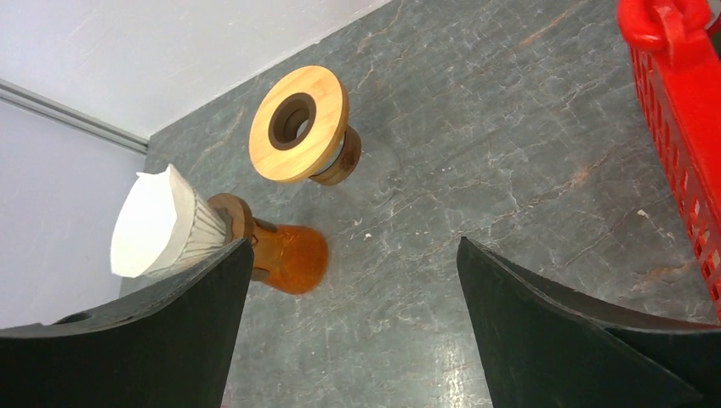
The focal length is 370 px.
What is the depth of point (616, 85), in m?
0.338
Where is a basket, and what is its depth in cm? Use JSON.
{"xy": [661, 25], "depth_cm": 11.0}
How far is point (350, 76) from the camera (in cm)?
54.1
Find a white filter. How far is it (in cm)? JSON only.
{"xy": [168, 233], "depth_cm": 28.9}
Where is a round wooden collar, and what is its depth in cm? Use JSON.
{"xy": [306, 98], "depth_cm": 35.1}
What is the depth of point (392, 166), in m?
0.453
